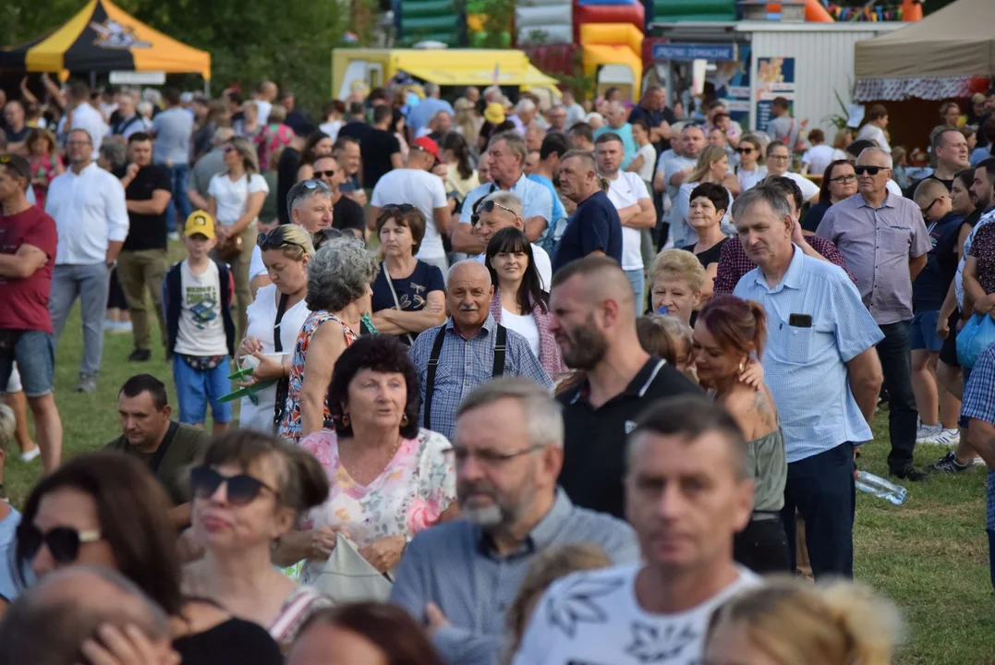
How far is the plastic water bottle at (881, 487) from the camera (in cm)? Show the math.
Edge pixels: (855, 477), (906, 497)
Actual size ≈ 34.4 cm
Size in the image = √((906 − 855)² + (497 − 477)²) = 55 px
Focal length ≈ 2780 px
Depth = focal length × actual size / size in the image = 2780 × 34.4 / 55 = 1738.8 cm
